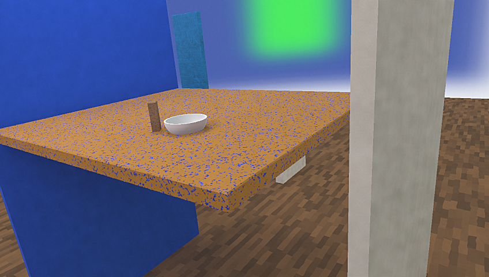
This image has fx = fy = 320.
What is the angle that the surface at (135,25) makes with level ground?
90 deg

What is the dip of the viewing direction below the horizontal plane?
17 deg

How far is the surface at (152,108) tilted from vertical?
0 deg

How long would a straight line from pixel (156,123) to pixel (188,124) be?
10 cm

